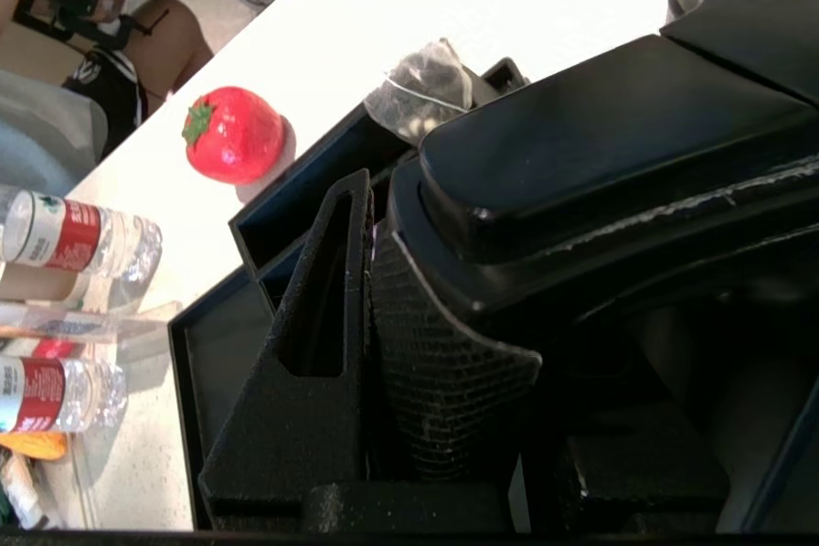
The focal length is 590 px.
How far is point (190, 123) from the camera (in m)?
0.462
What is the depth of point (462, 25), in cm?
38.7
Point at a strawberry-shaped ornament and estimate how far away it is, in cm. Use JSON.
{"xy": [236, 134], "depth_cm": 44.4}
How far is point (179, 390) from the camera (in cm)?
47.6
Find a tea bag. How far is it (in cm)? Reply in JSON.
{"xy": [427, 85], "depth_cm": 26.7}
